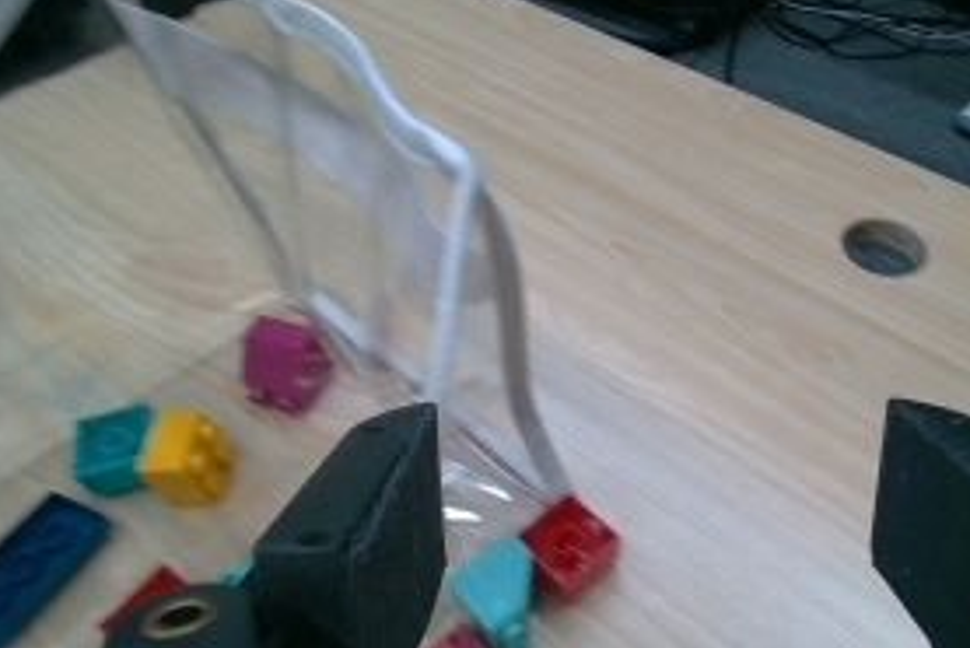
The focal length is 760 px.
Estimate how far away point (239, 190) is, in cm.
33.8
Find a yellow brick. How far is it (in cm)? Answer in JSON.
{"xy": [183, 460], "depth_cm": 31.8}
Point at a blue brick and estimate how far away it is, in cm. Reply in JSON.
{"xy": [26, 569], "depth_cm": 31.1}
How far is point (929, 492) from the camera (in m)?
0.089
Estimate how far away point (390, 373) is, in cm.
38.5
